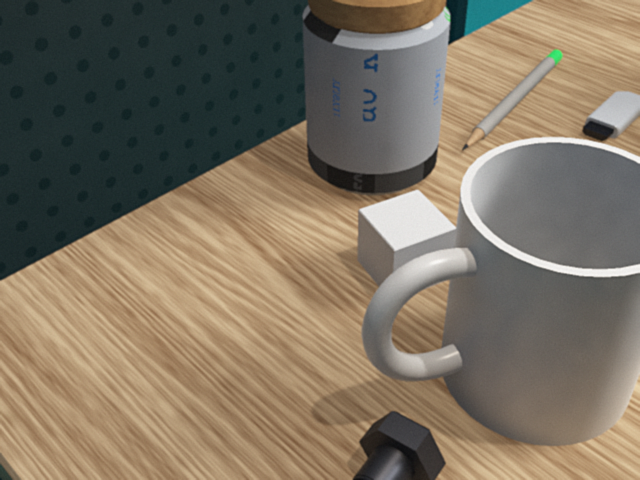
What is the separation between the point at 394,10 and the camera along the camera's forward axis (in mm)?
330

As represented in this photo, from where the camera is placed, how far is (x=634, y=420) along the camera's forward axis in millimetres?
292

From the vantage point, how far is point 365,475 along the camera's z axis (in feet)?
0.833

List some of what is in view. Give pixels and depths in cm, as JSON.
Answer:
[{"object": "mug", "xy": [524, 310], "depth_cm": 24.7}, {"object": "plug", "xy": [613, 116], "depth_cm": 43.3}]

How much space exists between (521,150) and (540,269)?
64 mm

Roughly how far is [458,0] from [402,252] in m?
1.685

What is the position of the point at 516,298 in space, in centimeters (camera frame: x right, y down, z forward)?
(6.1, 1.8, 24.6)

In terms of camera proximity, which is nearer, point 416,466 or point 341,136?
point 416,466

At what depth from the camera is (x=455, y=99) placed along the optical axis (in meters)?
0.466

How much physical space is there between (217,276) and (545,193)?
0.146 metres

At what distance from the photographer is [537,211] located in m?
0.303

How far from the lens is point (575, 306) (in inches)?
9.38

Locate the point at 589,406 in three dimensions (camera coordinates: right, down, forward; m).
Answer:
(0.092, 0.057, 0.271)

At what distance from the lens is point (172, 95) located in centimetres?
67.5

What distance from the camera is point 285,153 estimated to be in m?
0.427

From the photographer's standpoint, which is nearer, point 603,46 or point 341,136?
point 341,136

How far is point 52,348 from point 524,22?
382mm
